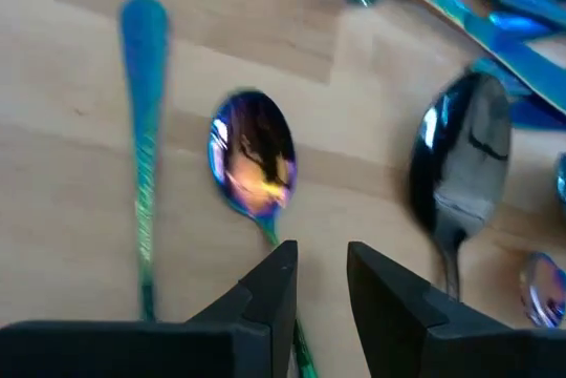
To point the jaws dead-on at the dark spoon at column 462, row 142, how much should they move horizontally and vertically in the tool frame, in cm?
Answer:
The in-plane displacement from the gripper axis to the dark spoon at column 462, row 142 amounts to 6.0 centimeters to the right and 2.9 centimeters up.
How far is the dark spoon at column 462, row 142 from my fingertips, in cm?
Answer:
7.5 centimeters from the fingertips.
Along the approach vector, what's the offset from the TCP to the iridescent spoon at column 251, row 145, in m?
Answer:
Approx. 0.027 meters.
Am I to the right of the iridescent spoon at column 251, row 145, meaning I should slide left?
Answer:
yes
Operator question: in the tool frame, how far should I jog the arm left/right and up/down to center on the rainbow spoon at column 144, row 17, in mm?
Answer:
Aligning the claw with the rainbow spoon at column 144, row 17 in the gripper's own frame takes 63 millimeters to the left and 74 millimeters up.
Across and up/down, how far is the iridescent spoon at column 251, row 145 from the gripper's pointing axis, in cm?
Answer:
It's 2.2 centimeters to the left and 2.9 centimeters up in the gripper's frame.
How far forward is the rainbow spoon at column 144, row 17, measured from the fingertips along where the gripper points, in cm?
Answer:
4.6 centimeters forward.
